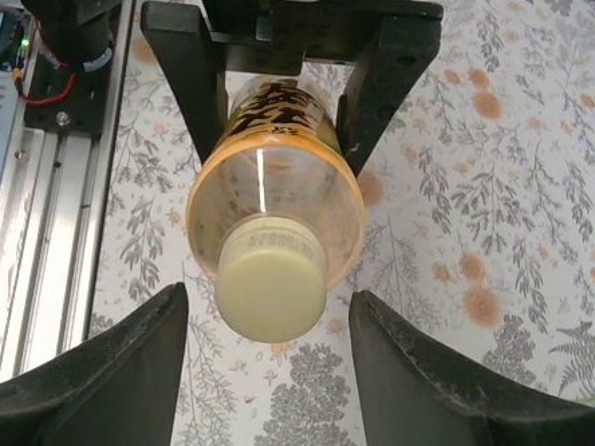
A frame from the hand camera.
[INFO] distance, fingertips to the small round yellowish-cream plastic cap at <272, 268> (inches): 0.7
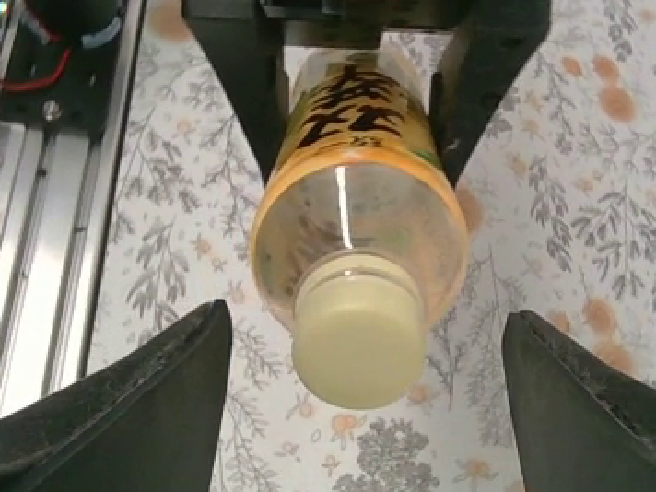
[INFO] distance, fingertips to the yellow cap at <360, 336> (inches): 0.3
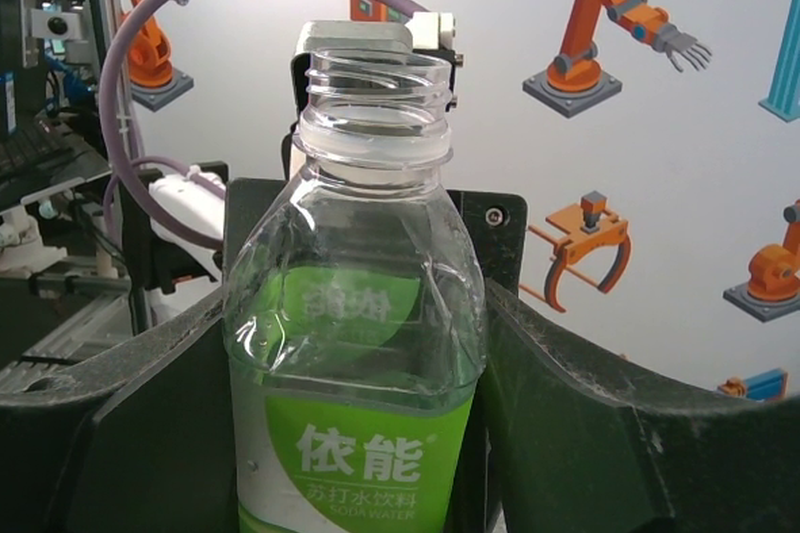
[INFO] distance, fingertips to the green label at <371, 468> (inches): 2.0
